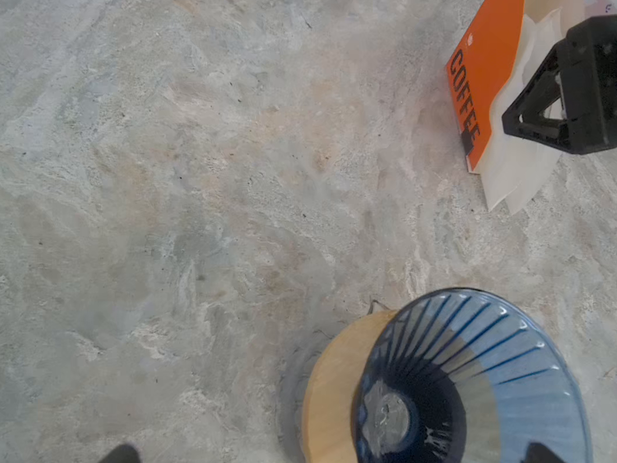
Question: What distance separates the dripper at (471, 415) from the wooden collar at (330, 415)?
Answer: About 6.9 cm, straight-line.

Question: need distance pixel (346, 174) to pixel (155, 180)
Answer: Looks like 15.6 cm.

Question: Give the depth of the wooden collar at (330, 415) relative to the camera.
Answer: 17.4 cm or so.

Question: Report the depth value at the dripper at (471, 415).
Answer: It's about 18.2 cm away.

Question: How much farther off is pixel (374, 57) than pixel (155, 180)?
Answer: Looks like 9.8 cm.

Question: Give me the range from the camera to pixel (380, 124).
Answer: Its depth is about 37.6 cm.

Question: What depth does the camera see pixel (25, 184) at?
Answer: Maybe 28.4 cm.

